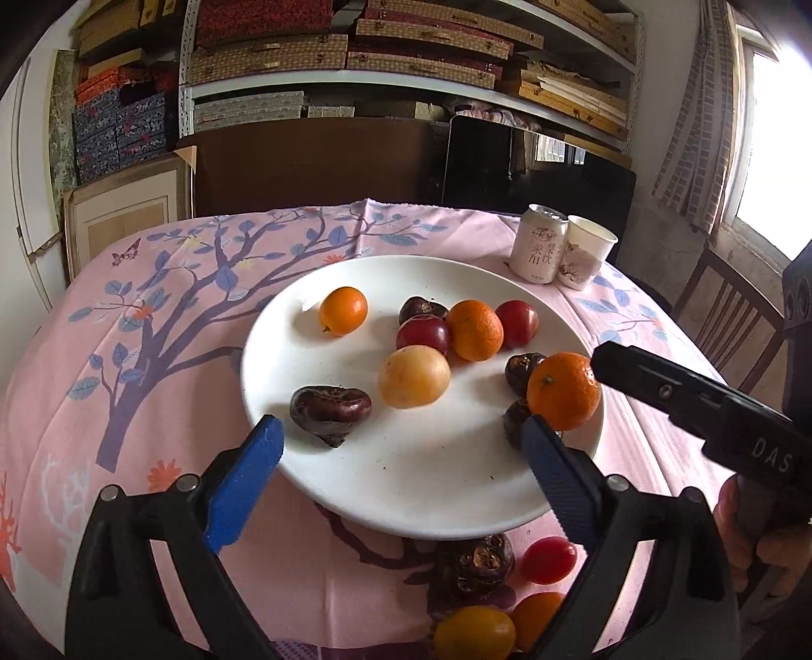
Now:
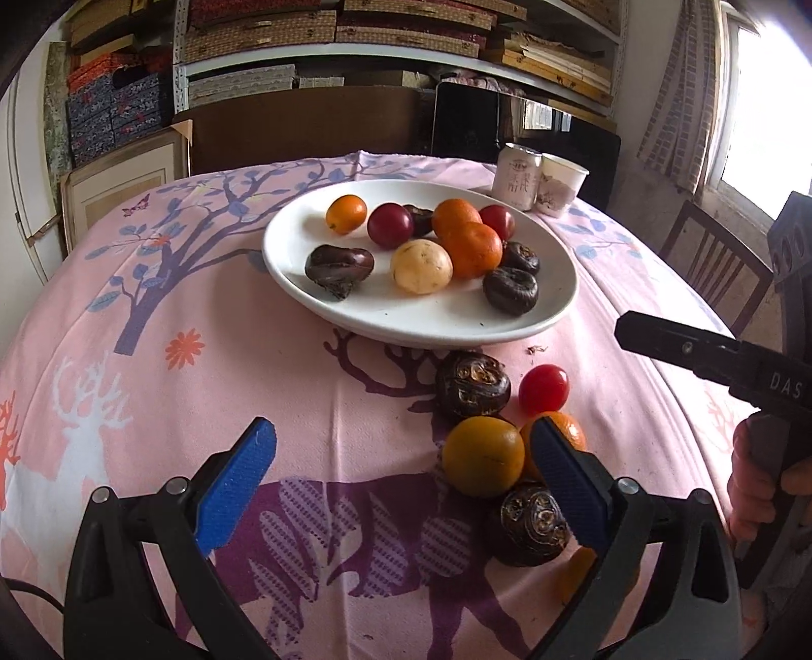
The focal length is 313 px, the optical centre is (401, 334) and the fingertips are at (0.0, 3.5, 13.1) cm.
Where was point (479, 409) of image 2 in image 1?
[477, 594]
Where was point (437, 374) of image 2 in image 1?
[436, 552]
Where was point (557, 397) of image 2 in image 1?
[560, 572]
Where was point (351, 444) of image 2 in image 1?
[345, 616]
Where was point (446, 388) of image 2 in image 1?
[445, 573]
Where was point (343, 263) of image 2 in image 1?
[333, 420]
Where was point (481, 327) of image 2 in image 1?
[490, 487]
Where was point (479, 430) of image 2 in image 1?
[473, 626]
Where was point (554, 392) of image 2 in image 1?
[558, 569]
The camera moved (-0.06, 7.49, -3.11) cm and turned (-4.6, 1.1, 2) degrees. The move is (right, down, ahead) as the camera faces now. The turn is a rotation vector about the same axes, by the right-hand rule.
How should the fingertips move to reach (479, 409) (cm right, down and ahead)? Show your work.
Same point in image 1: (477, 594)
Lens distortion: too large to triangulate
Estimated depth ≈ 14.7 cm
Right of the camera ≈ 3.8 cm
Down from the camera ≈ 3.7 cm
From the fingertips = (right, down, depth) − fingertips = (3.8, 3.7, 14.7) − (0.0, 3.5, 13.1) = (3.8, 0.2, 1.6) cm
Between the fingers? maybe
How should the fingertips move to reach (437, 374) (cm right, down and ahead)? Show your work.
Same point in image 1: (436, 552)
Lens distortion: too large to triangulate
Estimated depth ≈ 16.6 cm
Right of the camera = (x − centre x) × depth / focal length = (437 − 401) × 16.6 / 313 = 1.9 cm
Down from the camera = (y − centre y) × depth / focal length = (374 − 334) × 16.6 / 313 = 2.1 cm
From the fingertips = (right, down, depth) − fingertips = (1.9, 2.1, 16.6) − (0.0, 3.5, 13.1) = (1.9, -1.4, 3.5) cm
Between the fingers? no
